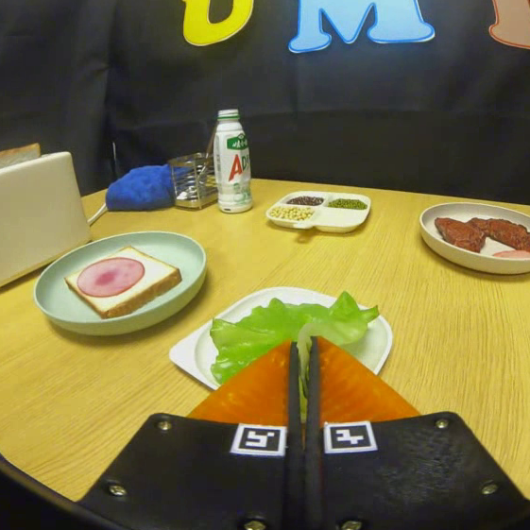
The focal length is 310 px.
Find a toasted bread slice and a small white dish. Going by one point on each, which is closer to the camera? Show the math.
Toasted bread slice: at (161, 279), depth ≈ 29.5 cm
Small white dish: at (337, 220), depth ≈ 46.4 cm
Comparison: 29.5 < 46.4
Closer: toasted bread slice
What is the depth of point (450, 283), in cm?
30.9
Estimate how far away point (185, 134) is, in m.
0.920
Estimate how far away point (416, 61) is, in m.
0.586
